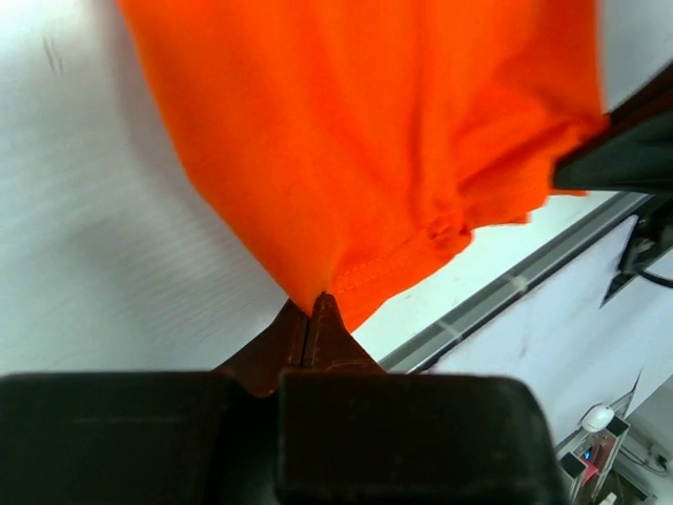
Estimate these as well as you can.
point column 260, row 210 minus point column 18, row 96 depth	0.043m
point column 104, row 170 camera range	0.129m
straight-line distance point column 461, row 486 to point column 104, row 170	0.135m
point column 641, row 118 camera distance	0.155m
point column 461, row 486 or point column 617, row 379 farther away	point column 617, row 379
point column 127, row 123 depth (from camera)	0.126m
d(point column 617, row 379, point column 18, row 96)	0.767m
